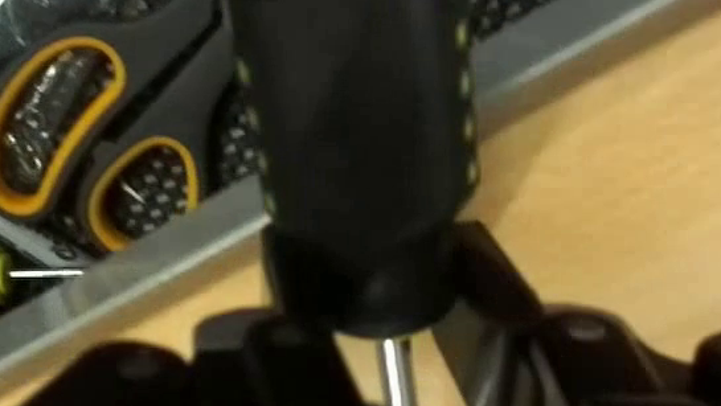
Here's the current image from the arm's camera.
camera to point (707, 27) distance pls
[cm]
20.7 centimetres

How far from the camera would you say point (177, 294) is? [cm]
21.7 centimetres

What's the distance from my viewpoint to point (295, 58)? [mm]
140 millimetres

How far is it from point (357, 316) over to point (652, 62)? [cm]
9.3 centimetres

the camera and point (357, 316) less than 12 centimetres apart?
No

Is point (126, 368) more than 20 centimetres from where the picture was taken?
No

